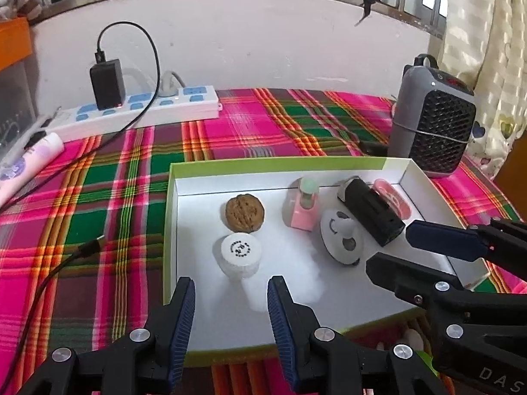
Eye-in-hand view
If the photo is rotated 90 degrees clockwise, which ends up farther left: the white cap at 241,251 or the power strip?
the white cap
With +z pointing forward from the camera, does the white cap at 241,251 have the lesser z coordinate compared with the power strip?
yes
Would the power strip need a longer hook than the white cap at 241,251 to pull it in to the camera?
yes
